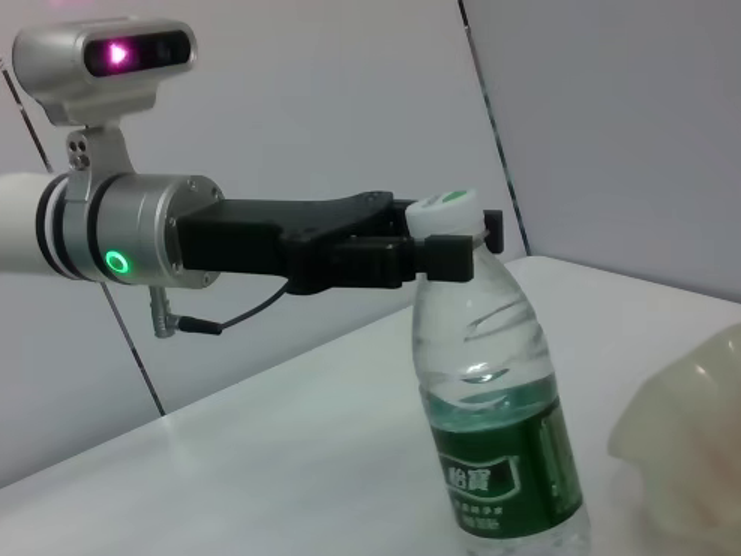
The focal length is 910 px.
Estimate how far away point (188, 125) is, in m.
0.801
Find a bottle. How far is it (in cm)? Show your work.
Location: (482, 355)
Edge pixels: (428, 416), (555, 385)
Apparent span = sqrt((555 - 428)**2 + (416 - 385)**2) = 131 px
Real span ~ 5.7 cm
Depth = focal length * real span / apparent span = 910 * 5.7 / 131 = 39.6 cm
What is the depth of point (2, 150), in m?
0.772
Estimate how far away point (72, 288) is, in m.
0.820
